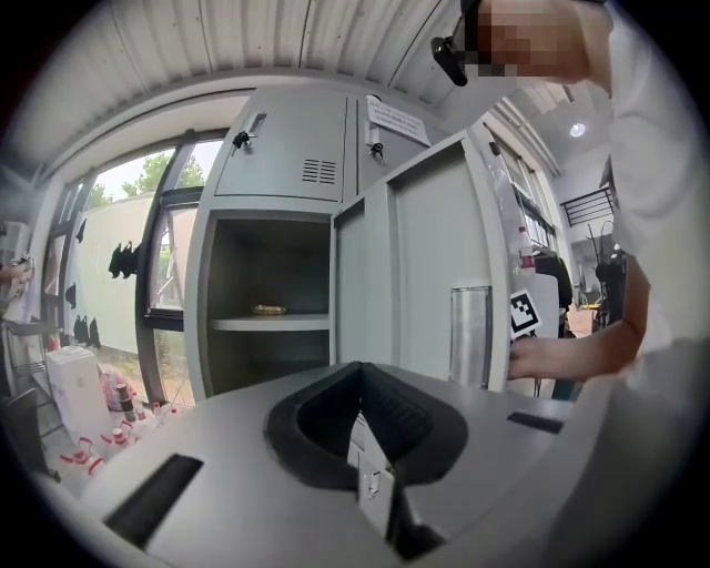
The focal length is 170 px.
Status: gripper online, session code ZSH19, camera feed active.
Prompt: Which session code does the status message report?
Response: Session code ZSH19

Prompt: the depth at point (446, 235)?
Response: 6.1 inches

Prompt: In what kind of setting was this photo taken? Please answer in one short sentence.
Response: The photo was taken indoors, in a room with large windows and a corrugated ceiling.

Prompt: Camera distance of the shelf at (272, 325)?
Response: 12.3 inches

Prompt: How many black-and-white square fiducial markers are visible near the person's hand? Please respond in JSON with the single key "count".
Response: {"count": 1}

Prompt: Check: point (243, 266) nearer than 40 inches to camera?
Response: Yes

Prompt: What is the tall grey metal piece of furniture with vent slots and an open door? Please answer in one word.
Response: Cabinet

